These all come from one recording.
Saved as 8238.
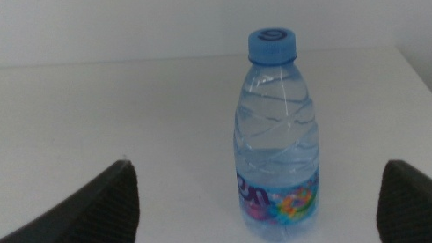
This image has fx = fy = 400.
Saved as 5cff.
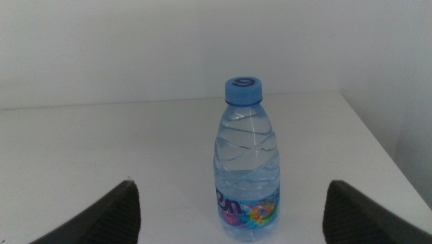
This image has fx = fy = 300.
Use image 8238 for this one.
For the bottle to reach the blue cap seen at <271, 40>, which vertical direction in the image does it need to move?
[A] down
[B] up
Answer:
B
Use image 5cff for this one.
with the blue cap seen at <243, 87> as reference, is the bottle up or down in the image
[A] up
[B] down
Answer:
B
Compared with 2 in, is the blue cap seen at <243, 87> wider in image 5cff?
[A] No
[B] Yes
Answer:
A
